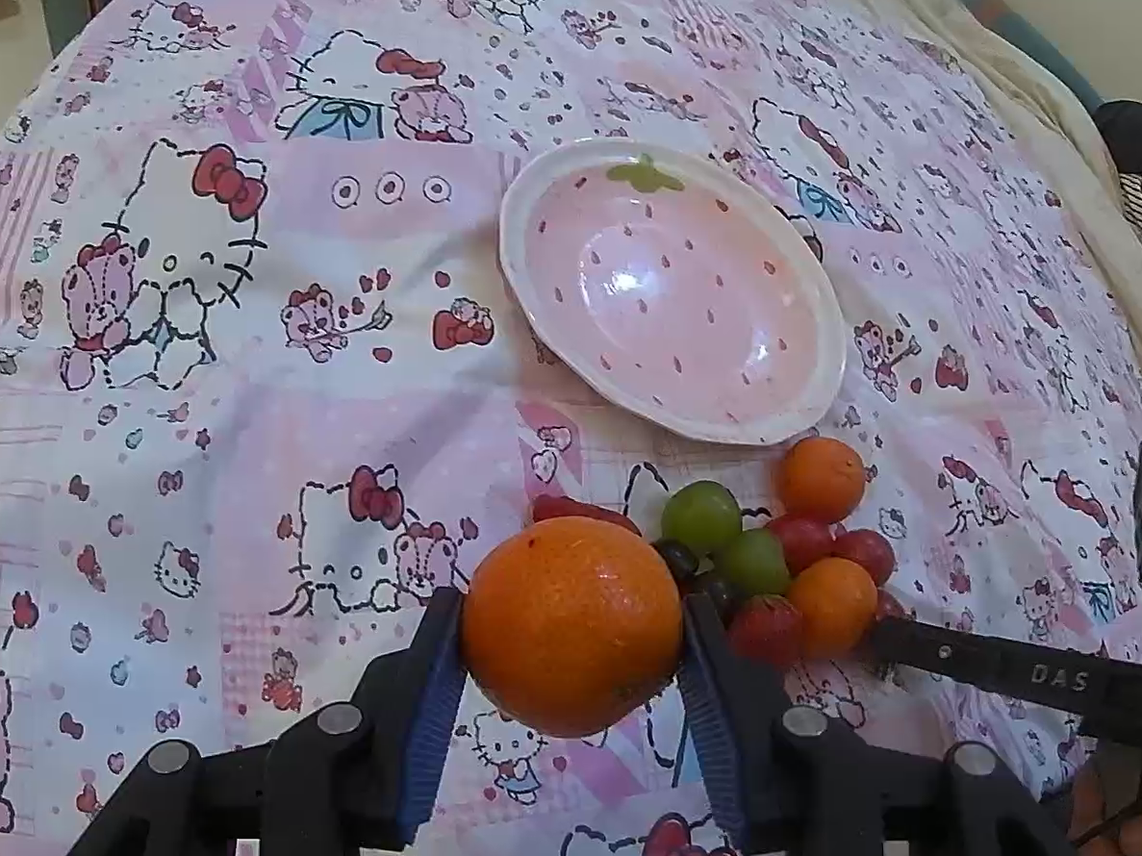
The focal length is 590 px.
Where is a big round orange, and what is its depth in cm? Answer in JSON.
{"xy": [573, 615], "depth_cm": 9.3}
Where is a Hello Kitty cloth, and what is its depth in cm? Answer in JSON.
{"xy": [220, 390], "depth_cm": 19.4}
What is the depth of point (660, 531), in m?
0.248
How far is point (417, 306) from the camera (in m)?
0.252
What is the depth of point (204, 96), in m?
0.227
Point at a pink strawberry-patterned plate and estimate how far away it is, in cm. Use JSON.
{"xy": [659, 276], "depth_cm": 31.4}
